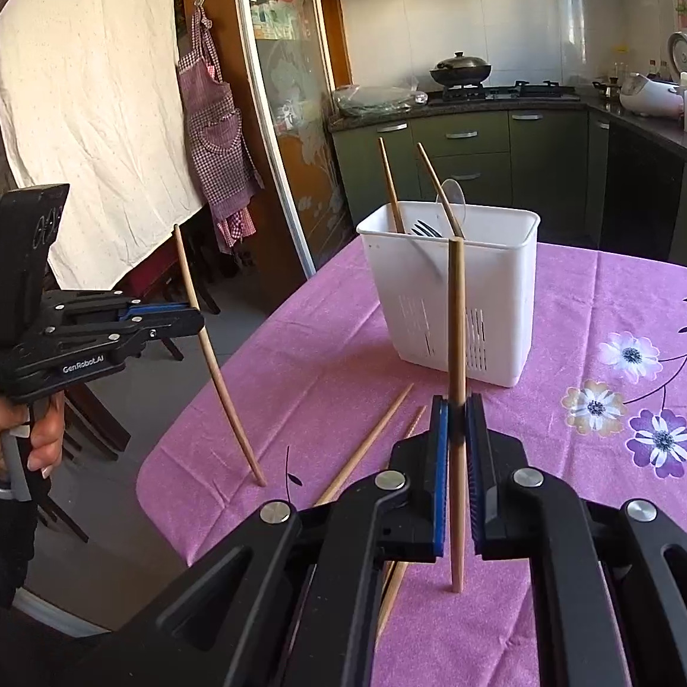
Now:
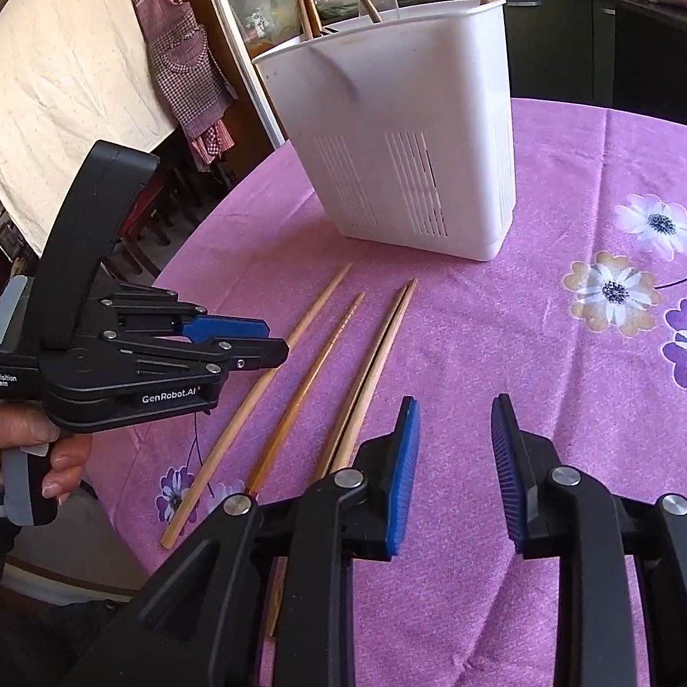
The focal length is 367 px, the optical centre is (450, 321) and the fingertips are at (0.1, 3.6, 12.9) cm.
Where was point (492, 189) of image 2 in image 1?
[520, 343]
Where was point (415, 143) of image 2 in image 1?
[475, 315]
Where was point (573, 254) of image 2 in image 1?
[569, 382]
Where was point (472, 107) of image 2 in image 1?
[515, 299]
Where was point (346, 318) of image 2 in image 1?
[414, 424]
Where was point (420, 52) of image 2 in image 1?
[489, 266]
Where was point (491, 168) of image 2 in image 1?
[522, 333]
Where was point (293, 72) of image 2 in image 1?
[393, 252]
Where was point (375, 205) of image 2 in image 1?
[436, 346]
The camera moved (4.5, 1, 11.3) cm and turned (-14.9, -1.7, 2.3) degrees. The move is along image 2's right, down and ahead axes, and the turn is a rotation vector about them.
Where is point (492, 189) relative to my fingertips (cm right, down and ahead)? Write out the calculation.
Same point in image 1: (520, 343)
Lens distortion: too large to triangulate
Estimated depth ≈ 19.2 cm
Right of the camera ≈ 2.3 cm
Down from the camera ≈ -7.3 cm
From the fingertips = (right, down, depth) - fingertips = (2.3, -7.3, 19.2) - (0.1, 3.6, 12.9) = (2.2, -10.9, 6.3) cm
Between the fingers? no
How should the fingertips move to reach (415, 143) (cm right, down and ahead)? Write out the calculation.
Same point in image 1: (475, 315)
Lens distortion: too large to triangulate
Estimated depth ≈ 17.4 cm
Right of the camera ≈ -1.8 cm
Down from the camera ≈ -9.2 cm
From the fingertips = (right, down, depth) - fingertips = (-1.8, -9.2, 17.4) - (0.1, 3.6, 12.9) = (-1.9, -12.8, 4.5) cm
Between the fingers? no
